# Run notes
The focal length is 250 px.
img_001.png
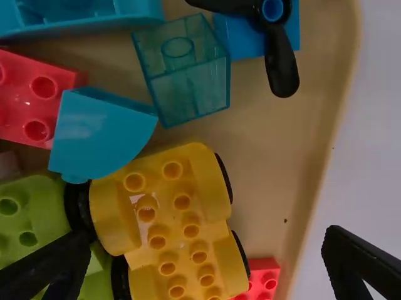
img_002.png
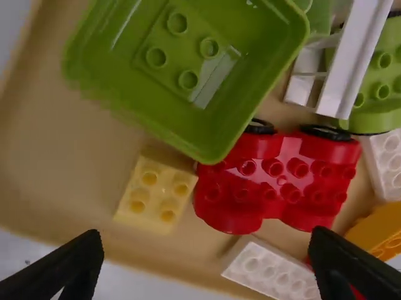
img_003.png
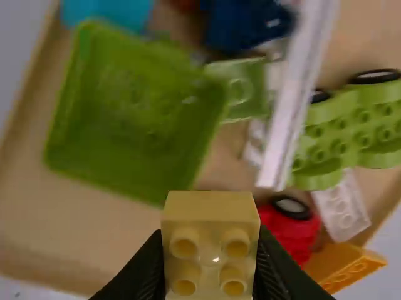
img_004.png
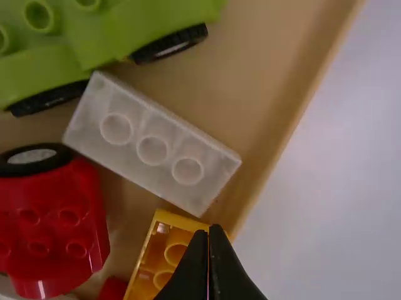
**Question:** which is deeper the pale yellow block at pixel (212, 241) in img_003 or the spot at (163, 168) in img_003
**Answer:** the spot at (163, 168) in img_003

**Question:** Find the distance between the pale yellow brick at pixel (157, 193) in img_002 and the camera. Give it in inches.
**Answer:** roughly 5.4 in

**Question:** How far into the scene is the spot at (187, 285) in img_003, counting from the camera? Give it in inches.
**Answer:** roughly 3.2 in

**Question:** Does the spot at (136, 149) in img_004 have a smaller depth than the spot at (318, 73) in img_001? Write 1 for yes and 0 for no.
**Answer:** 1

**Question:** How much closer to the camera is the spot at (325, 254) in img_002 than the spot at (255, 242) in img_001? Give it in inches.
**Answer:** 3.0 in

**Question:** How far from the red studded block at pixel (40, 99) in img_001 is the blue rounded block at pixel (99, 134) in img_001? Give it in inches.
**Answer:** roughly 1.0 in

